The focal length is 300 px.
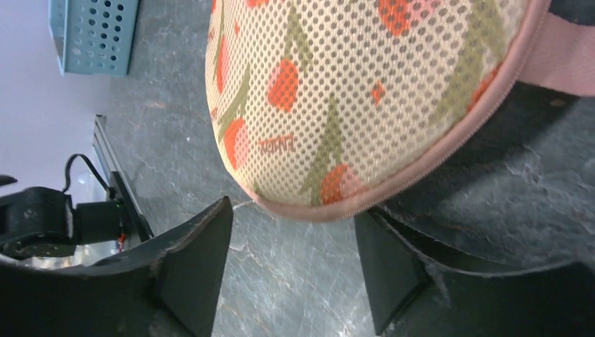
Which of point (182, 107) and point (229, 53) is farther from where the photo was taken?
point (182, 107)

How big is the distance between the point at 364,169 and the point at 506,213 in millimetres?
57

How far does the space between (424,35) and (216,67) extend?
120 millimetres

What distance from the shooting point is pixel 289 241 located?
0.668 ft

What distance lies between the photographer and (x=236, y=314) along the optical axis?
0.837 ft

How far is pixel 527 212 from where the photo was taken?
0.109 m

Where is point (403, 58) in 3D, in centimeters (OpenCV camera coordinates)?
(3.4, -3.5, 9.6)

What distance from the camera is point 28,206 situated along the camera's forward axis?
381 millimetres

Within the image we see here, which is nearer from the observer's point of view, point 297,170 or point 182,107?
point 297,170

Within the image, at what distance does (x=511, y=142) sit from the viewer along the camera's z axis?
112mm

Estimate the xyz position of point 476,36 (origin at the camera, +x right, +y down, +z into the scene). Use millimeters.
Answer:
(50, -37, 84)

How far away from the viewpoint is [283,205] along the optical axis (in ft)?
0.454

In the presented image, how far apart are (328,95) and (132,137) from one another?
43.9 centimetres

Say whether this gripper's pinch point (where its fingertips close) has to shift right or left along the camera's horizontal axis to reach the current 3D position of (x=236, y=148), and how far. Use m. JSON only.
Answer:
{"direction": "left", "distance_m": 0.029}

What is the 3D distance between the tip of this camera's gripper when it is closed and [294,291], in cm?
8.2

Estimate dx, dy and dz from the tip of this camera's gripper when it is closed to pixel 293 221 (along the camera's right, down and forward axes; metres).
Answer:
(0.000, 0.017, 0.051)

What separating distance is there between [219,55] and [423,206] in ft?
0.435

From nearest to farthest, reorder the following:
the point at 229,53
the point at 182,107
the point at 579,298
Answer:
the point at 579,298, the point at 229,53, the point at 182,107

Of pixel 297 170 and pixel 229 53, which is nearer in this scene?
pixel 297 170

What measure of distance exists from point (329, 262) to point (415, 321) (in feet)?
0.344

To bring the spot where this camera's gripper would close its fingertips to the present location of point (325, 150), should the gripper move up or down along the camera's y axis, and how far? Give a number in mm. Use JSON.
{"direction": "up", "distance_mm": 24}

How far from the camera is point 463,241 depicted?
125 mm

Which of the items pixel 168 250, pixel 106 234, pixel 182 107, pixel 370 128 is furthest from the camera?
pixel 106 234

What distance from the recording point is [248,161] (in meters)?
0.151

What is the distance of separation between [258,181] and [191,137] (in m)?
0.191

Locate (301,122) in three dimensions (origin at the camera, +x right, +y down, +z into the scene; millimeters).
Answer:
(2, -19, 126)

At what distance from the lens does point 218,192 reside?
0.896 ft
